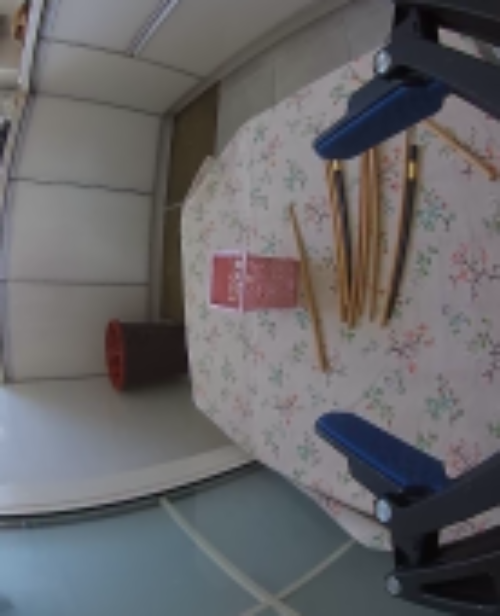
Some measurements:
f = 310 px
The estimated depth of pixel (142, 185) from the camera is 124.6 centimetres.
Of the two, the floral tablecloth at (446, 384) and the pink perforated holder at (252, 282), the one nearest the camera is the floral tablecloth.
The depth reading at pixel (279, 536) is 34.8 centimetres.
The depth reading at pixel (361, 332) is 36.1 centimetres.
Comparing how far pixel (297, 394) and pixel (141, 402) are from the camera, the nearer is pixel (297, 394).
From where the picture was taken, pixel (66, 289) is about 108.8 centimetres away.
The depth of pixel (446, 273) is 27.5 centimetres.
